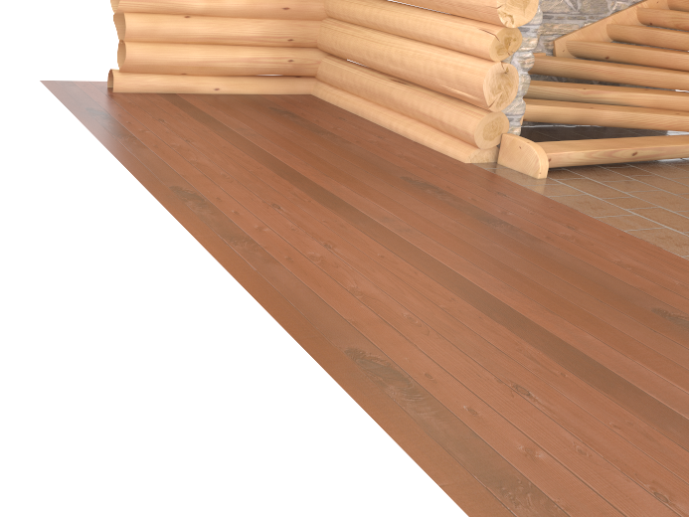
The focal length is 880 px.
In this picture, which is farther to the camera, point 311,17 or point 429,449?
point 311,17

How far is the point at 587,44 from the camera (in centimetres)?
945

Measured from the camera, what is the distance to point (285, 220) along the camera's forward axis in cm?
581

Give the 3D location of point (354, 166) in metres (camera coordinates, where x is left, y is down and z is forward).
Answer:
(-0.08, -0.76, 7.34)

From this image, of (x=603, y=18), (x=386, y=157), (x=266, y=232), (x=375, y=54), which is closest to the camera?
(x=266, y=232)

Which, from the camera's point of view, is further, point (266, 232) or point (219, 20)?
point (219, 20)

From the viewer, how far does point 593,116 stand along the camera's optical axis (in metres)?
8.46

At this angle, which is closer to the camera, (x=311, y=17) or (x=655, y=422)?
(x=655, y=422)

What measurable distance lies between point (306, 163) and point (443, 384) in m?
3.70

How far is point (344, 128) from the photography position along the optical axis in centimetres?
869

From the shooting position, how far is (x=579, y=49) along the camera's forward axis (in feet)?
31.2

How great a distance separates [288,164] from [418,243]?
1.89 m

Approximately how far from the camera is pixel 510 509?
308 centimetres

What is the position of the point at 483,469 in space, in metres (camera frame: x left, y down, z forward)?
(-0.51, 0.78, 3.30)

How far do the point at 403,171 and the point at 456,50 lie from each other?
55.4 inches

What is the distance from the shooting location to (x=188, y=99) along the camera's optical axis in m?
9.26

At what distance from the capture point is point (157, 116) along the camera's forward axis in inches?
329

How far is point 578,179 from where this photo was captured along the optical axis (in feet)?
25.3

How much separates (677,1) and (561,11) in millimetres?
1463

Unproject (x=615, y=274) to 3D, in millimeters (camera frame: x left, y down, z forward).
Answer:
(-1647, 101, 5504)

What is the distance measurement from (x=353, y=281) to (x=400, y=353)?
87 centimetres

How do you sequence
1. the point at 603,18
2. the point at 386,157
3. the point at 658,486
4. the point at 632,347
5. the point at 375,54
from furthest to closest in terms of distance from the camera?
the point at 603,18, the point at 375,54, the point at 386,157, the point at 632,347, the point at 658,486

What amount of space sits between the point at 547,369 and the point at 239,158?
12.4 feet
